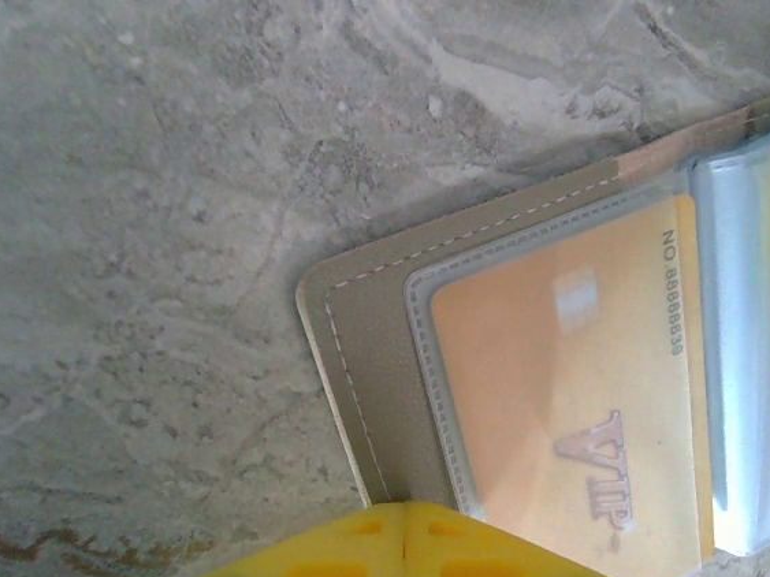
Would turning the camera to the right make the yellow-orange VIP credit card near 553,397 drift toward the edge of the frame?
no
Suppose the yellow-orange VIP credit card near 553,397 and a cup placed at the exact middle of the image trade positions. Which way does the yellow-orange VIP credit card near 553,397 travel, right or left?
left
